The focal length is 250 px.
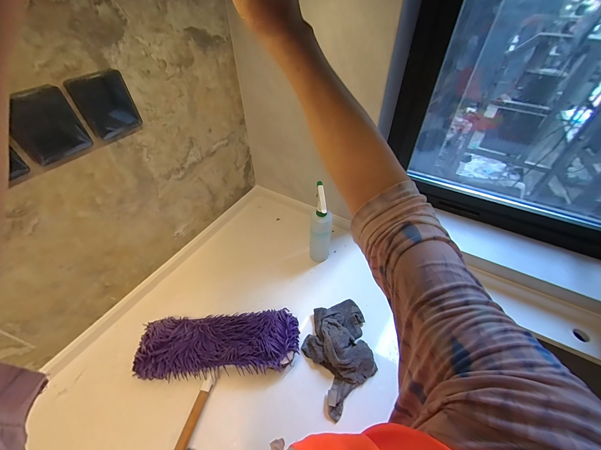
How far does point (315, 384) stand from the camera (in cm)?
58.0

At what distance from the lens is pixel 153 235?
2.384 feet

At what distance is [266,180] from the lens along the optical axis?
3.361 ft

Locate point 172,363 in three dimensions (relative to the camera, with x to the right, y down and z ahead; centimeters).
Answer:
(-29.4, 31.9, 58.4)

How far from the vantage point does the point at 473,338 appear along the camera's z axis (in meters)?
0.19

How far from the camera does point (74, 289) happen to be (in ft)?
1.92

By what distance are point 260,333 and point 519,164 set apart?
2505mm

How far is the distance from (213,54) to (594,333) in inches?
47.90

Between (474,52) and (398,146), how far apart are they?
1371mm

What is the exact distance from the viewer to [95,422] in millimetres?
550

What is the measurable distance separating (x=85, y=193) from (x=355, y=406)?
0.74 m

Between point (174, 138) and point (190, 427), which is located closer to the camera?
point (190, 427)

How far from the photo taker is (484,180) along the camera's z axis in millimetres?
2348

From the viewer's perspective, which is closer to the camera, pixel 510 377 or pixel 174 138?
pixel 510 377

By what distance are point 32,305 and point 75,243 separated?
5.56 inches

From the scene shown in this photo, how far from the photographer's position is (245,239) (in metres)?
0.91

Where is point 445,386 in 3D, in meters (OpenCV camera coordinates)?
(0.110, 0.123, 0.194)

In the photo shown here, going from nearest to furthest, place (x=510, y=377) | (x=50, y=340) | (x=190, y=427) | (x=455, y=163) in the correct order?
(x=510, y=377) → (x=190, y=427) → (x=50, y=340) → (x=455, y=163)

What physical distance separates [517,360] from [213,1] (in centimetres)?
85.9

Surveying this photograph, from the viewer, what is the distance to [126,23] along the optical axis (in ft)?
1.62

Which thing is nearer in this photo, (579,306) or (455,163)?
(579,306)

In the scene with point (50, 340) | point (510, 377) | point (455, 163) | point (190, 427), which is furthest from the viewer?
point (455, 163)

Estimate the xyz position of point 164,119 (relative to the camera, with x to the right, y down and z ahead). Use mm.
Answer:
(-335, -260, 628)
